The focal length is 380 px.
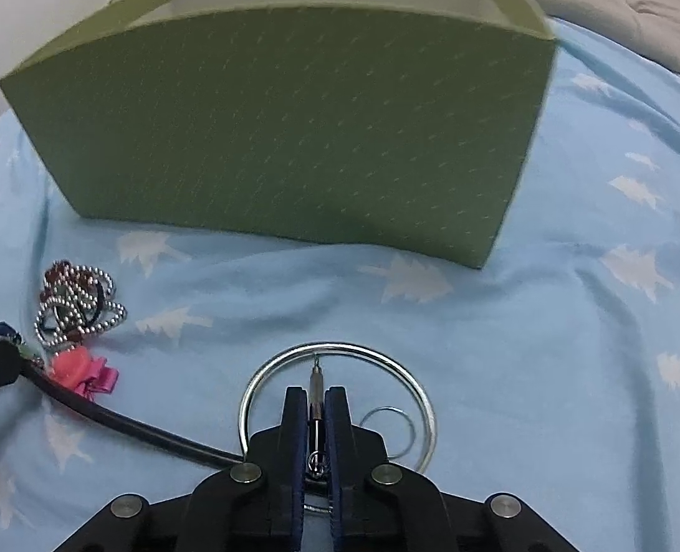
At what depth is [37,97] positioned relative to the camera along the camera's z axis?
0.408 feet

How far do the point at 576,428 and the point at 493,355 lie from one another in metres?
0.04

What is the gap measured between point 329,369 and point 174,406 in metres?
0.06

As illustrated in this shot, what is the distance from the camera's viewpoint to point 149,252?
0.17m

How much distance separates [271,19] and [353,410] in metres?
0.13

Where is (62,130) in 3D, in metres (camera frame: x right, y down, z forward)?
(-0.133, -0.074, 0.141)

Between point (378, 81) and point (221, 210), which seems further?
point (221, 210)

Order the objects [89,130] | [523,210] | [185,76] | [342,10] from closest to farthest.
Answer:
[342,10] → [185,76] → [89,130] → [523,210]

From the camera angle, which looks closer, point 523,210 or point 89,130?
point 89,130

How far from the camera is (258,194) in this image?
155 millimetres

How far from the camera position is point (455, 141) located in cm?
11.4

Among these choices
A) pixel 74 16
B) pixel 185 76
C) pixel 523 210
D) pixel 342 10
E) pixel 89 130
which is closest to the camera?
pixel 342 10

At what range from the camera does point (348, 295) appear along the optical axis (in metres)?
0.15

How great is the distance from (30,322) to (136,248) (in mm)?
73

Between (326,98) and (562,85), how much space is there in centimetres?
28.7

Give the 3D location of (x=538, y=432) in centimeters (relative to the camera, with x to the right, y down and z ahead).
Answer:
(7.1, 5.4, 11.4)

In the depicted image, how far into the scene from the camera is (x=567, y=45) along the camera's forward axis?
0.35m

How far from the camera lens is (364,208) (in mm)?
149

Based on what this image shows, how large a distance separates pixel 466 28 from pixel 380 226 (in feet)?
0.28

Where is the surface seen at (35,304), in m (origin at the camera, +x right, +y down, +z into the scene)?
(-0.164, 0.013, 0.159)

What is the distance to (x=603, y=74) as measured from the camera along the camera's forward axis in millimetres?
310

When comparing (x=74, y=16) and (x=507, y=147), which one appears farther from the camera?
(x=74, y=16)

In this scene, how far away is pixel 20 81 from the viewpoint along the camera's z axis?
11.6cm
